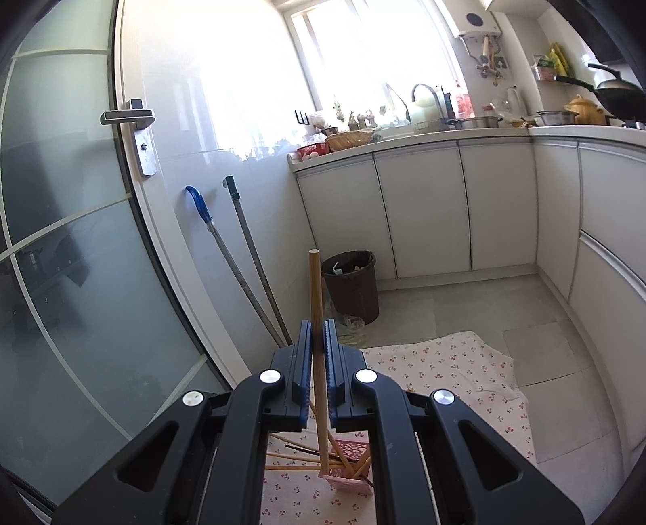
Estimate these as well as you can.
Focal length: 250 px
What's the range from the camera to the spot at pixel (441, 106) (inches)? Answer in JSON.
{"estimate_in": 43.9}
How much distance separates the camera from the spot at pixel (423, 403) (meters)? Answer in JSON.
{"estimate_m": 0.070}
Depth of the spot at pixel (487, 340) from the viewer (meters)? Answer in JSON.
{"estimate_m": 0.794}
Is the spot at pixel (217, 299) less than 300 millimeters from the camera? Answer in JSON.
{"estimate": false}
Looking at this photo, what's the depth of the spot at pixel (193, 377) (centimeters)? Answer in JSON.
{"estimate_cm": 43.4}
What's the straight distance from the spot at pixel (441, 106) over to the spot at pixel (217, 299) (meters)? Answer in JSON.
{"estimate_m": 1.520}
